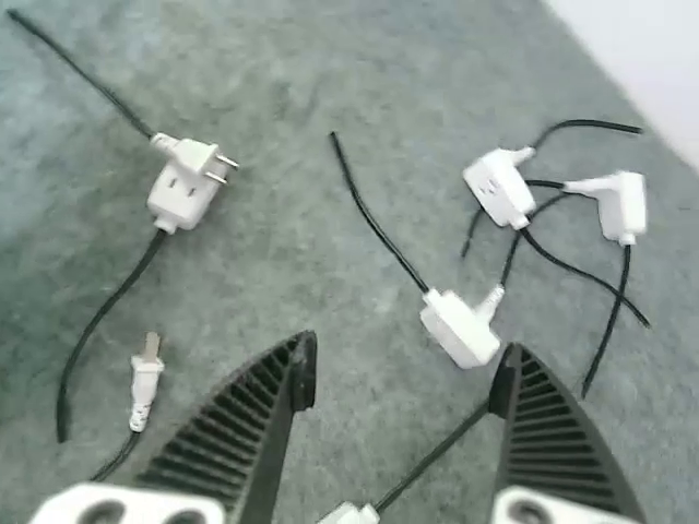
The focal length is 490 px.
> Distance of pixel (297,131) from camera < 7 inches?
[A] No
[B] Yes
A
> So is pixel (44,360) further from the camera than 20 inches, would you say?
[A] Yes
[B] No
B
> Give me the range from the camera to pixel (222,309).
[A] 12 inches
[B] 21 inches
A
